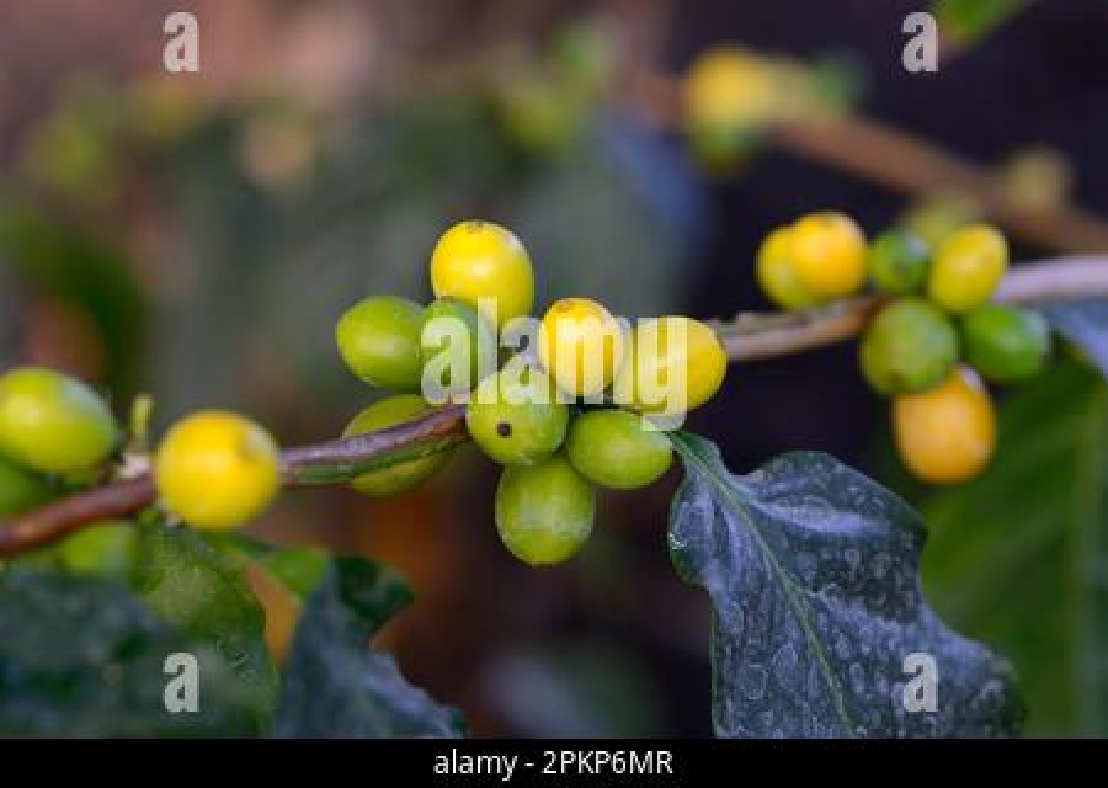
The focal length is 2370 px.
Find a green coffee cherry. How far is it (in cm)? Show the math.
Pixel: (405, 469)
Edges: (390, 397), (397, 493)
Apparent size = sqrt((397 - 390)^2 + (493 - 397)^2) = 96 px
Real size ≈ 1.1 cm
Depth = focal length * real size / apparent size = 2370 * 1.1 / 96 = 27.2 cm
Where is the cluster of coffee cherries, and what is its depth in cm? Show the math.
Pixel: (528, 385)
Edges: (341, 321), (670, 449)
Apparent size = sqrt((670 - 341)^2 + (449 - 321)^2) = 353 px
Real size ≈ 4.2 cm
Depth = focal length * real size / apparent size = 2370 * 4.2 / 353 = 28.2 cm
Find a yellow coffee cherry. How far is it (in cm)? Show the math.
Pixel: (217, 471)
Edges: (156, 474), (279, 466)
Apparent size = sqrt((279 - 156)^2 + (474 - 466)^2) = 123 px
Real size ≈ 1.3 cm
Depth = focal length * real size / apparent size = 2370 * 1.3 / 123 = 25.0 cm
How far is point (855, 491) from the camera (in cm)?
29.7
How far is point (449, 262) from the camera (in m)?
0.290
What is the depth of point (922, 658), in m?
0.304
